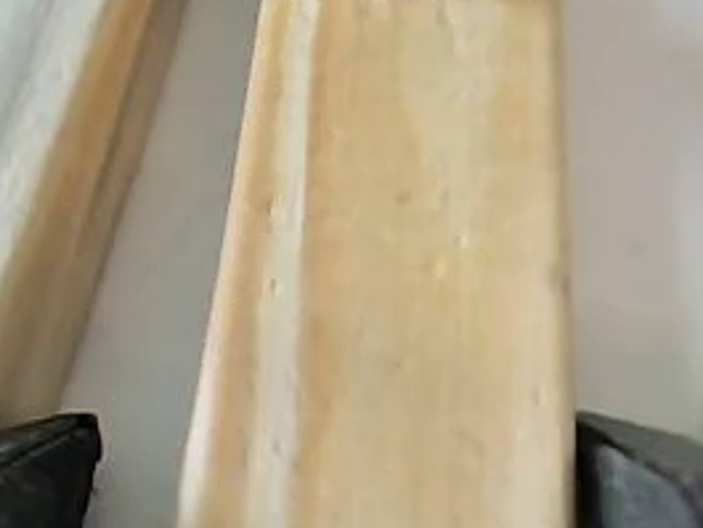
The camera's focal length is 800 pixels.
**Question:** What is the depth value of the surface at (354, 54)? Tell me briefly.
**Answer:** It's roughly 104 millimeters from the lens.

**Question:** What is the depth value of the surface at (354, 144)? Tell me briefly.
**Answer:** Estimated at 98 millimeters.

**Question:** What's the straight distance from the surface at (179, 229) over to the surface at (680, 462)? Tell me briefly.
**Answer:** approx 76 millimeters

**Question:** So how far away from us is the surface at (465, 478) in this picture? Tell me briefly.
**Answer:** Depth: 78 millimeters.

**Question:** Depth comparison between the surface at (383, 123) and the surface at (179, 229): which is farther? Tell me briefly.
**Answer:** The surface at (179, 229), it's more distant.

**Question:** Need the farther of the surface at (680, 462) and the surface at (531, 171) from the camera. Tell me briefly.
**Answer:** The surface at (531, 171), by depth.

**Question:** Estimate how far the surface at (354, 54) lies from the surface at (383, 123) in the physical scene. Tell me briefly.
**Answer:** Somewhere around 11 millimeters.

